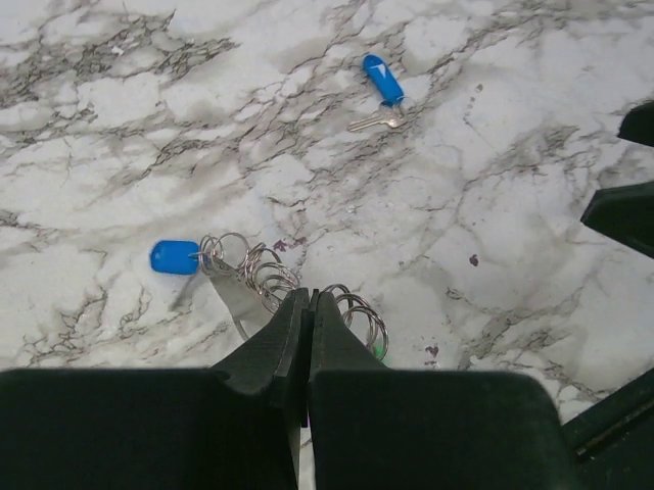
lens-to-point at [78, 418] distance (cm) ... 3
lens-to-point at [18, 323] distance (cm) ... 25
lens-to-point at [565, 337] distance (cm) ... 32
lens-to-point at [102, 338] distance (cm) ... 26
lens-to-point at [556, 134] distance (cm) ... 36
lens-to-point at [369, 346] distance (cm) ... 29
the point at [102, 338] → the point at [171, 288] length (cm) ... 5
